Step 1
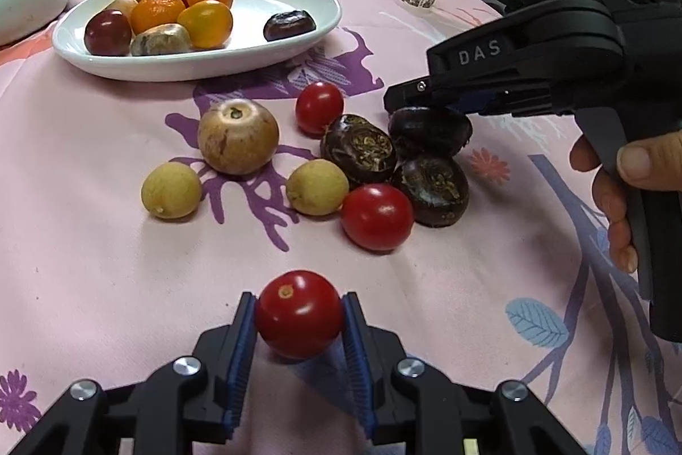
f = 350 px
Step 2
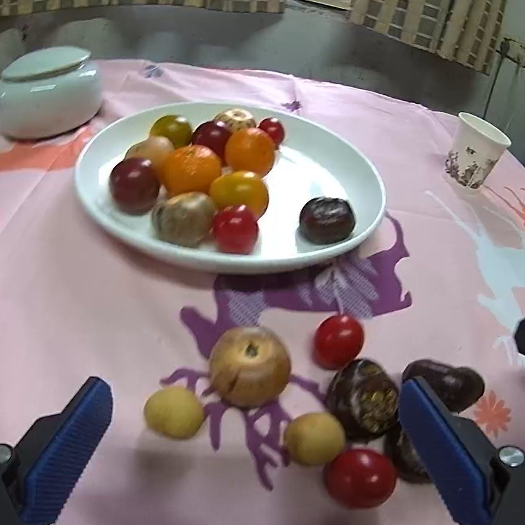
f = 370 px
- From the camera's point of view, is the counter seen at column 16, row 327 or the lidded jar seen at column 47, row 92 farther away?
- the lidded jar
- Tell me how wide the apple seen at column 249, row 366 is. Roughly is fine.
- 4 centimeters
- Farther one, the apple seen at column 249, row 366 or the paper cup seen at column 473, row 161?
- the paper cup
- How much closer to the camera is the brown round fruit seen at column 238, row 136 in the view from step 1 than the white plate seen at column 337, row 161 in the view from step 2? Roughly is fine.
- 18 centimeters
